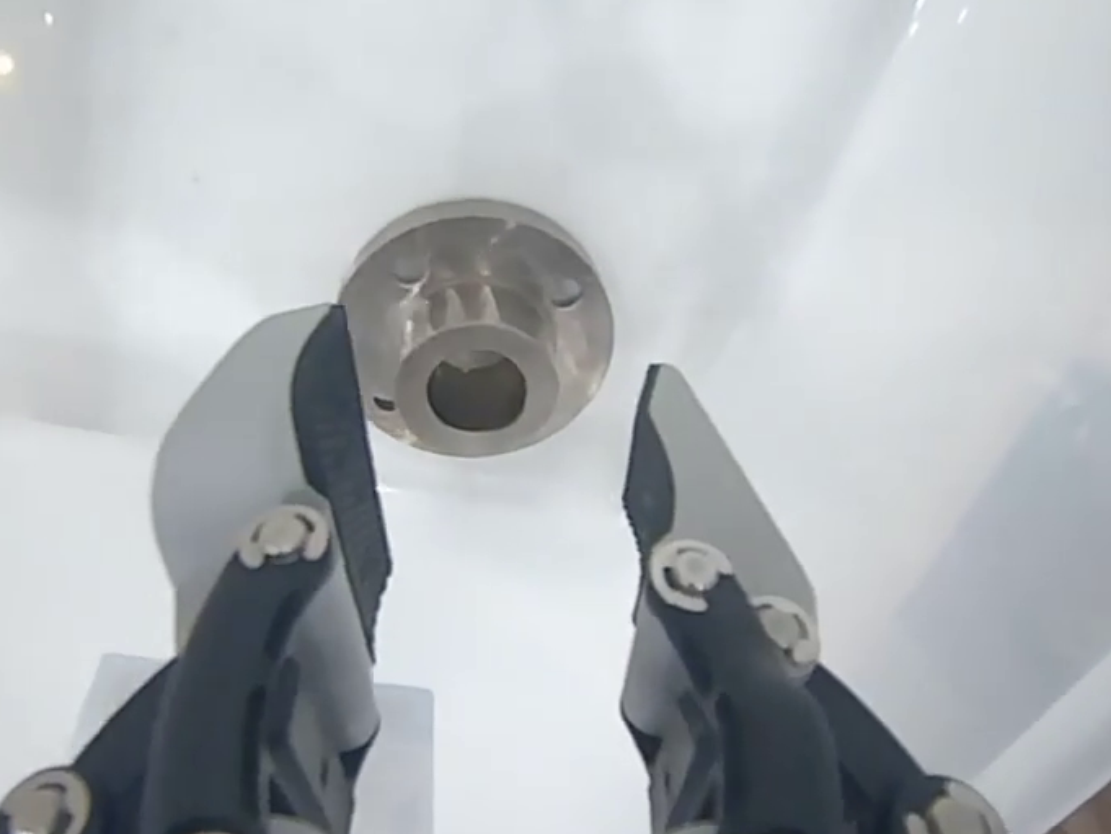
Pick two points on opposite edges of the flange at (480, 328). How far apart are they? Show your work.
Actual size ≈ 4.8 cm
Edge pixels: (450, 203), (511, 452)
Size in pixels = sqrt((511 - 450)^2 + (452 - 203)^2) = 256 px
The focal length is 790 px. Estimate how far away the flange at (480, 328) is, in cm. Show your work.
Distance = focal length * actual size / size in pixels = 790 * 4.8 / 256 = 14.8 cm
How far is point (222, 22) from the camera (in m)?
0.126
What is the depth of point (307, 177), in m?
0.141
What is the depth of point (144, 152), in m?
0.137
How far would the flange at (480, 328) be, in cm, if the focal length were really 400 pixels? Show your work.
Distance = focal length * actual size / size in pixels = 400 * 4.8 / 256 = 7.5 cm
